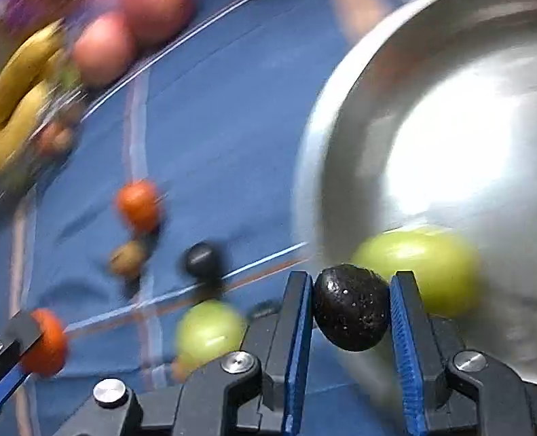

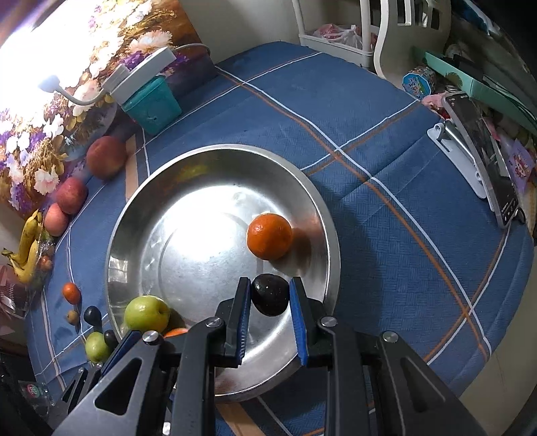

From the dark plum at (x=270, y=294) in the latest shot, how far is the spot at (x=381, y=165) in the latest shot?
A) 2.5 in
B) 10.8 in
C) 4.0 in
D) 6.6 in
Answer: D
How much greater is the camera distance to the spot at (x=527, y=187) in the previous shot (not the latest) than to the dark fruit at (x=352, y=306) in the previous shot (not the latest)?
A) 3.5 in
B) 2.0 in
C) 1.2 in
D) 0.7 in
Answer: B
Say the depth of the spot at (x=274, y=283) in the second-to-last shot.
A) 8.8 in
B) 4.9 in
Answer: A
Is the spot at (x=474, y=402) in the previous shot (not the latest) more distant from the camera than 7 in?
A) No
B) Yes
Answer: A
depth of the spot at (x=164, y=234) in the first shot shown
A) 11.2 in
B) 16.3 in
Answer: A
